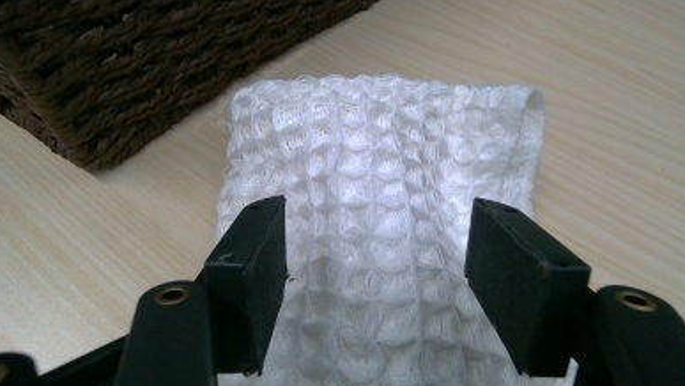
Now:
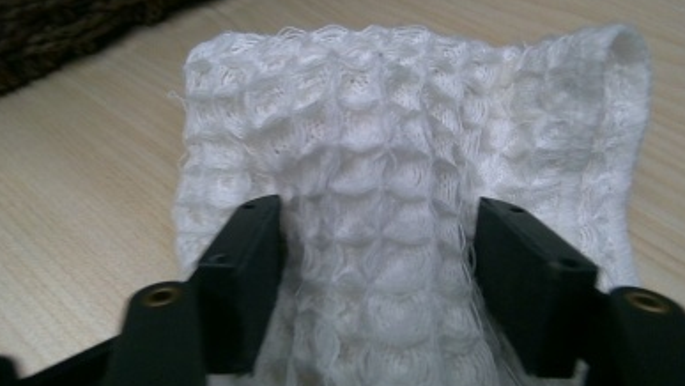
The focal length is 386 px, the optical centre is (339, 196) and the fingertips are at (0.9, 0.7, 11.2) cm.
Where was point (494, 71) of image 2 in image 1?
[448, 101]
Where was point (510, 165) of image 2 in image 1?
[459, 168]
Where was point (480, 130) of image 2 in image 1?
[439, 140]
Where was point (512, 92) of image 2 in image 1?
[462, 117]
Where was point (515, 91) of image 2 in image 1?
[465, 116]
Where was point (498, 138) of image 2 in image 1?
[452, 147]
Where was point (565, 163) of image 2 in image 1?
[494, 170]
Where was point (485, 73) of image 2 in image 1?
[441, 102]
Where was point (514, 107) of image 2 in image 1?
[463, 127]
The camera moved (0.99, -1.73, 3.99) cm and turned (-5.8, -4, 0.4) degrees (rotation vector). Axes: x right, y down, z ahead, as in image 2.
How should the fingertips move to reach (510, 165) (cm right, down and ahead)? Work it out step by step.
Same point in image 1: (459, 168)
Lens distortion: small
With the camera's turn undone = (459, 168) rotated by (5.8, 4, -0.4) degrees = (491, 126)
Disparity in y = 126 - 165 = -39 px
Pixels from centre = 126 - 196 = -70 px
Depth = (focal length * move down - pixels from centre * move ahead) / disparity = (386 * (-1.73) - (-70) * 3.99) / (-39) = (-667.78 - (-279.3)) / (-39) = -388.48 / (-39) = 10.0 cm
Right of the camera = (x - centre x) * depth / focal length = (510 - 339) * 10.0 / 386 = 4.4 cm
Down from the camera = (y - centre y) * depth / focal length = (165 - 196) * 10.0 / 386 = -0.8 cm
Offset = (right, down, depth) - fingertips = (4.4, -0.8, 10.0) - (0.9, 0.7, 11.2) = (3.5, -1.5, -1.2) cm
If I closed now, would that point be between the fingertips? no
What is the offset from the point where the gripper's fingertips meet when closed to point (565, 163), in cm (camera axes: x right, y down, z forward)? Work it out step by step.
Same point in image 1: (494, 170)
Lens distortion: small
With the camera's turn undone = (494, 170) rotated by (5.8, 4, -0.4) degrees = (528, 128)
Disparity in x = 528 - 565 = -37 px
Pixels from centre = 528 - 339 = 189 px
Depth = (focal length * move right - pixels from centre * move ahead) / disparity = (386 * 0.99 - 189 * 3.99) / (-37) = (382.14 - 754.11) / (-37) = -371.97 / (-37) = 10.1 cm
Right of the camera = (x - centre x) * depth / focal length = (565 - 339) * 10.1 / 386 = 5.9 cm
Down from the camera = (y - centre y) * depth / focal length = (163 - 196) * 10.1 / 386 = -0.9 cm
Offset = (right, down, depth) - fingertips = (5.9, -0.9, 10.1) - (0.9, 0.7, 11.2) = (5.0, -1.6, -1.1) cm
If I closed now, would that point be between the fingertips? no
